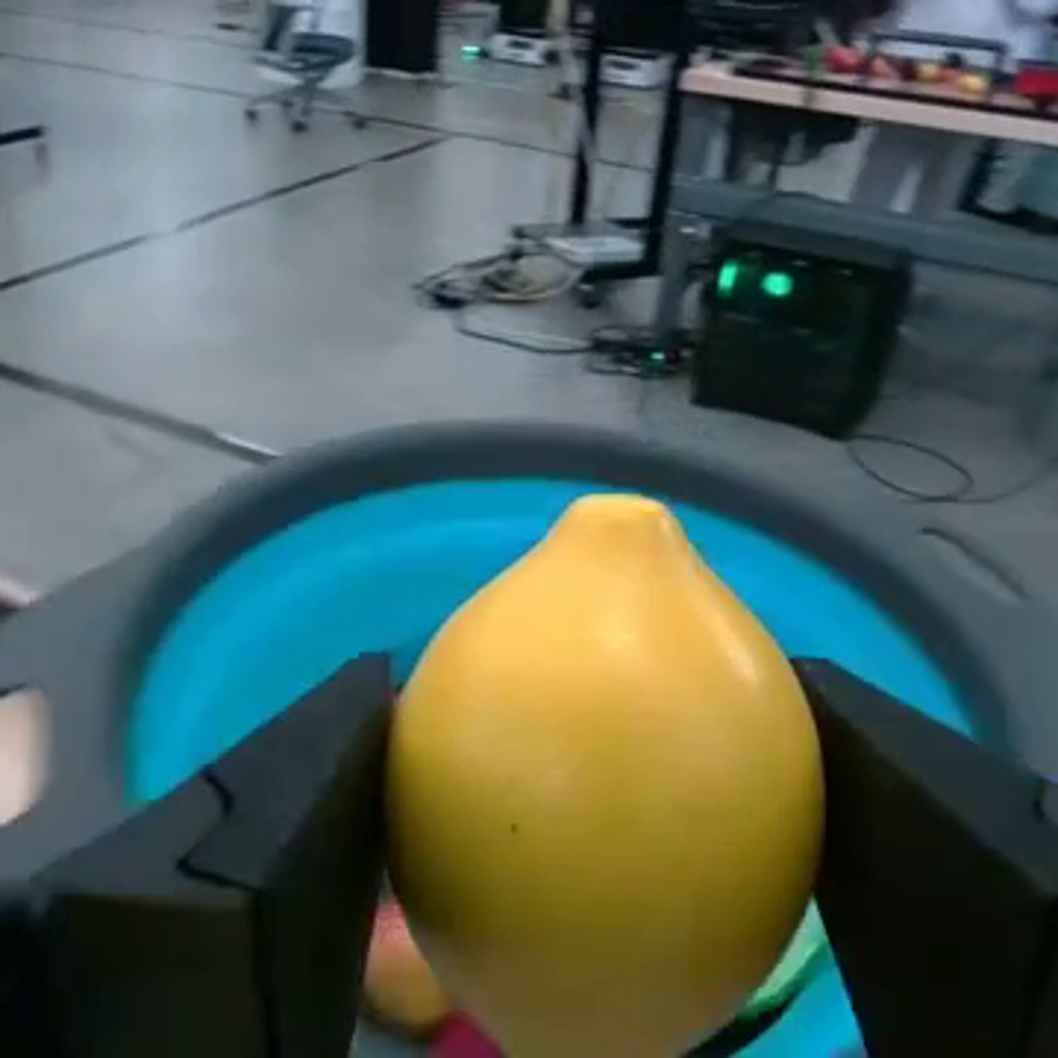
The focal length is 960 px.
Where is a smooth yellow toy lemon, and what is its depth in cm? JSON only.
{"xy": [606, 780], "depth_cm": 7.8}
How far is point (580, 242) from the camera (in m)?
3.498
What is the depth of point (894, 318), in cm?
257.8
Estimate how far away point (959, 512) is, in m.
2.357
